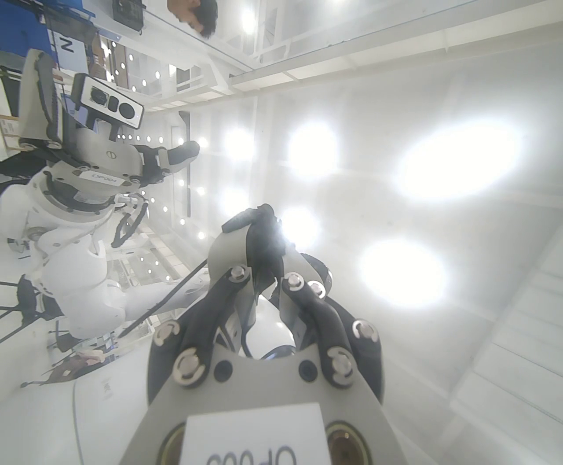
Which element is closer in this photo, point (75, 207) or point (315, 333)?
point (315, 333)

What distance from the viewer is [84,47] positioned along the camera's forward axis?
13.677 ft

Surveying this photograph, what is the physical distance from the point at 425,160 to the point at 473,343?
9.975 ft

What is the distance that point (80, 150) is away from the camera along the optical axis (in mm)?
176

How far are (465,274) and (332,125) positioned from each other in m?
3.38

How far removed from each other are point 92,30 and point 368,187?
6.19 m

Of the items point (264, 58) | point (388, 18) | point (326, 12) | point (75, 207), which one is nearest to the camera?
point (75, 207)

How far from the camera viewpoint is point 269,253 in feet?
0.37

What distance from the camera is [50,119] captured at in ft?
0.50

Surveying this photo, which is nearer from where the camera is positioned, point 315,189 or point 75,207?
point 75,207

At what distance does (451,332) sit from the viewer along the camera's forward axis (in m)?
3.29

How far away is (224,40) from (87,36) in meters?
2.76

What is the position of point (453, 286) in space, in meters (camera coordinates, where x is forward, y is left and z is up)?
(3.223, -3.009, -0.917)

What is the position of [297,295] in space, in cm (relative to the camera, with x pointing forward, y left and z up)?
(8.8, -1.2, -2.9)

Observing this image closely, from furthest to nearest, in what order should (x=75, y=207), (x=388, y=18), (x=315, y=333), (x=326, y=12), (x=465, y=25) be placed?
1. (x=326, y=12)
2. (x=388, y=18)
3. (x=465, y=25)
4. (x=75, y=207)
5. (x=315, y=333)

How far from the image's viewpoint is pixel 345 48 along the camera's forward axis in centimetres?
332.9

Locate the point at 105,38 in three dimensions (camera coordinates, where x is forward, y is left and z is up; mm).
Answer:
(4115, 3467, 4048)

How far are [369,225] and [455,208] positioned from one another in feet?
3.99

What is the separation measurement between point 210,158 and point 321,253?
13.304ft

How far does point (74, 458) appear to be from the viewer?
0.25 meters

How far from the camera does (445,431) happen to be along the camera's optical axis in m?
3.34

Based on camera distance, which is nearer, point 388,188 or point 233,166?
point 388,188

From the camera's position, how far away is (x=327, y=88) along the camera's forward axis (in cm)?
375.4
